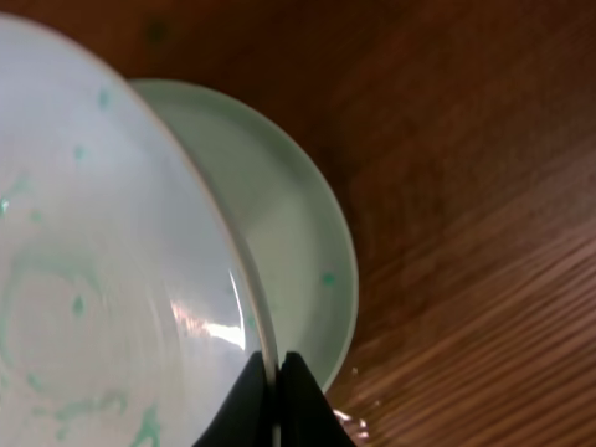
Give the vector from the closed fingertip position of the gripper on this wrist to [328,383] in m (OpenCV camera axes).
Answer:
(0.021, 0.047, 0.113)

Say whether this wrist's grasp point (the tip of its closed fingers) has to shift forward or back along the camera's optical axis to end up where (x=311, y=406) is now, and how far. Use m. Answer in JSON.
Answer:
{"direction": "back", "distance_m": 0.029}

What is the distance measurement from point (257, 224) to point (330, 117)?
2.44 inches

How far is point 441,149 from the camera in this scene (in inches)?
7.40

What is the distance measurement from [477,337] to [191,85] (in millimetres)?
185

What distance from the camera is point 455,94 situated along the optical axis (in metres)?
0.184

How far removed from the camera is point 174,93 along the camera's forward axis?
18.9 centimetres

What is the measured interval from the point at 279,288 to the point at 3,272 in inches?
4.67

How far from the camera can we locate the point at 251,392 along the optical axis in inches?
2.78

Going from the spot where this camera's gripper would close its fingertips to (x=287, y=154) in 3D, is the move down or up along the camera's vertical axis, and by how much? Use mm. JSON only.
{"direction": "up", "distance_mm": 67}

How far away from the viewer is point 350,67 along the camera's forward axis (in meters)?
0.185

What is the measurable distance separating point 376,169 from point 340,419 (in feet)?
0.432

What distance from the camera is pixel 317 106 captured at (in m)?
0.189

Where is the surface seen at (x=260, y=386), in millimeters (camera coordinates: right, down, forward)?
(-7, 30, 73)

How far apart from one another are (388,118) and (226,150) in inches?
3.04

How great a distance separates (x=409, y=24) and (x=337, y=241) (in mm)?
103

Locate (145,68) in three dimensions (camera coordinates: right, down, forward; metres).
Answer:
(-0.075, -0.076, 0.193)

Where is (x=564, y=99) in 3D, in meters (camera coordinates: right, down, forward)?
(0.116, -0.054, 0.180)

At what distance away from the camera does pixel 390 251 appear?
7.78 inches

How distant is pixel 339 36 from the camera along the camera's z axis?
0.183 m

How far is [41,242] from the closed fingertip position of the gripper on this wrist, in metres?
0.081

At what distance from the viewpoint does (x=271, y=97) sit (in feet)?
0.624
